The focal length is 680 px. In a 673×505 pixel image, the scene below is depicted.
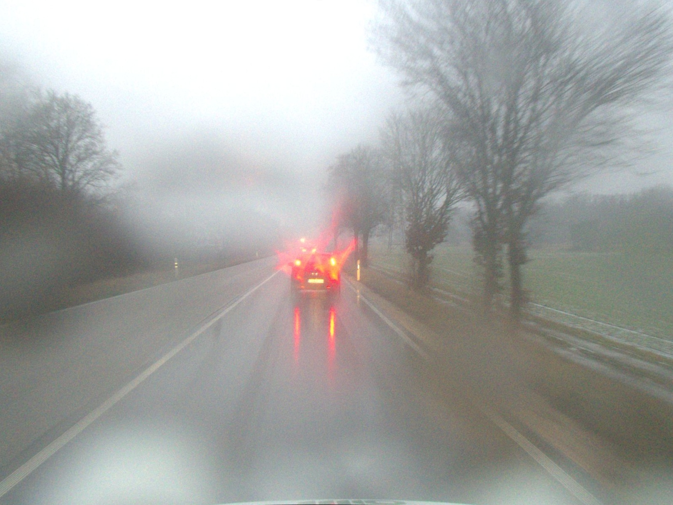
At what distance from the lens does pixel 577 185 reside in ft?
59.0

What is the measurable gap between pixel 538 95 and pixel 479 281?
6.41 meters

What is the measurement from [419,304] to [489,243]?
4676 mm

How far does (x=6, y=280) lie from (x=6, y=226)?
174 cm

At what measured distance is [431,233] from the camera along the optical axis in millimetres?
34706

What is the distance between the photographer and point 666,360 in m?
21.9

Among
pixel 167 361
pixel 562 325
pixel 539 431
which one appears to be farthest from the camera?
pixel 562 325

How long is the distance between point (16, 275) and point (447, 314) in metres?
14.8

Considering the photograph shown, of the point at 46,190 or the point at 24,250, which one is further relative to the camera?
the point at 46,190

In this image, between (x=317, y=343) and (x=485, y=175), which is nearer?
(x=317, y=343)

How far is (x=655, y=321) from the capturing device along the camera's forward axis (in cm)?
3325

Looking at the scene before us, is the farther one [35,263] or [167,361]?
[35,263]

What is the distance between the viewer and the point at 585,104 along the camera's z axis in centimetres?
1864

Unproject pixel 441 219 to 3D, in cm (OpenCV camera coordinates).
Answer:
(535, -159, 3459)

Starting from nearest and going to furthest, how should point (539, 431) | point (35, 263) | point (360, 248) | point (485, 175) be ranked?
1. point (539, 431)
2. point (485, 175)
3. point (35, 263)
4. point (360, 248)

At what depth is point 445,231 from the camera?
34.9 metres

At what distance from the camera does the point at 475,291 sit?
23.4 meters

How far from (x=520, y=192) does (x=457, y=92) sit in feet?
11.1

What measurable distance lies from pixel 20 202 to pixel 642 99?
72.8 feet

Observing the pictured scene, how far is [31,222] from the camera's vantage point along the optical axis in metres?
25.1

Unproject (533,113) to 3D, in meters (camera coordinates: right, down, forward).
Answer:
(5.69, -3.82, 19.74)

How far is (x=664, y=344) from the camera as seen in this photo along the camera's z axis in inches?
1041

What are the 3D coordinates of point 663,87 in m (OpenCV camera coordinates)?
(8.91, -4.29, 18.72)
